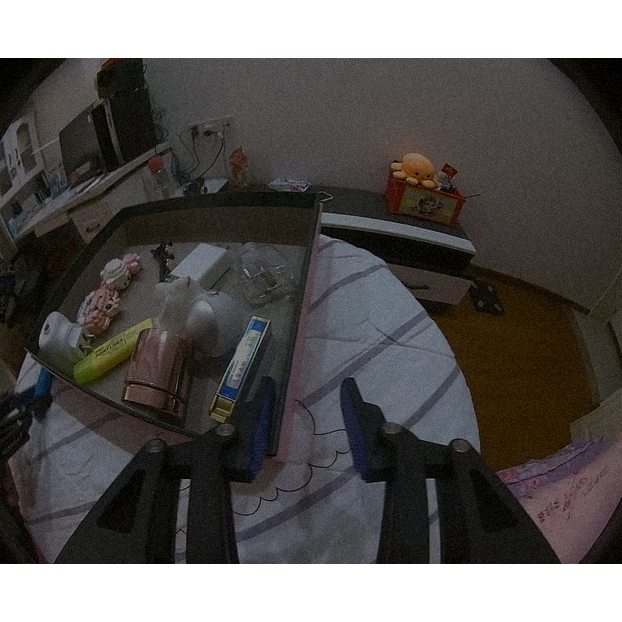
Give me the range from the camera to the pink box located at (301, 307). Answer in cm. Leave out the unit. 14.3
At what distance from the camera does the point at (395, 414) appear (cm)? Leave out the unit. 15.2
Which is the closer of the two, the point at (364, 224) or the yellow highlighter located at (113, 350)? yellow highlighter located at (113, 350)
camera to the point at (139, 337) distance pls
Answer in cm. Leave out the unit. 13.6
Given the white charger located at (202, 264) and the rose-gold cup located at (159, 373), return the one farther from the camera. white charger
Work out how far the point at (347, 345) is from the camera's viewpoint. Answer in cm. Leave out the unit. 18.4
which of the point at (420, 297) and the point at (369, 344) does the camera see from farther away point at (420, 297)
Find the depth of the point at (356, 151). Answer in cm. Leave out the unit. 86.6
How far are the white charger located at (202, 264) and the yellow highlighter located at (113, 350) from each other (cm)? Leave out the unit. 11.6
